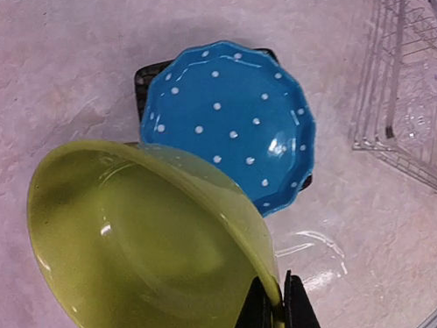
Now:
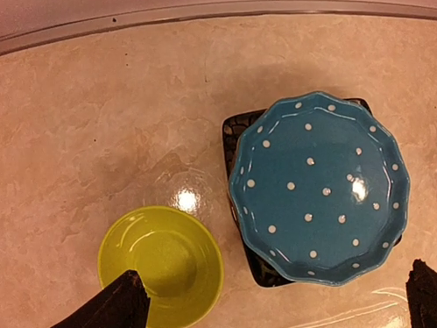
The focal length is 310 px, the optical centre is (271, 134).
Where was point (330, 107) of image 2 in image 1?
[236, 55]
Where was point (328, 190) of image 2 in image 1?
[235, 133]
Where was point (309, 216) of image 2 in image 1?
[218, 158]
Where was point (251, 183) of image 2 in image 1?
[161, 128]
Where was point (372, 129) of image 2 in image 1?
[278, 76]
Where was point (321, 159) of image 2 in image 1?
[228, 104]
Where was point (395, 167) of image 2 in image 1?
[301, 111]
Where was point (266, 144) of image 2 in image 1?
[175, 91]
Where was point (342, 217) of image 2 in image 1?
[250, 158]
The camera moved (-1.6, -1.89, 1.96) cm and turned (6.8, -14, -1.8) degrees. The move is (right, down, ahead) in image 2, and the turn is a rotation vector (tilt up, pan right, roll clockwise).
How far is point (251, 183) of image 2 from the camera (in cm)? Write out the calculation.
Same point in image 1: (161, 128)
Lens distortion: too large to triangulate
Depth ~ 29.2 cm
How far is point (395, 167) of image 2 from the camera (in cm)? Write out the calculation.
Same point in image 1: (301, 111)
Lens distortion: too large to triangulate
Depth ~ 33.0 cm
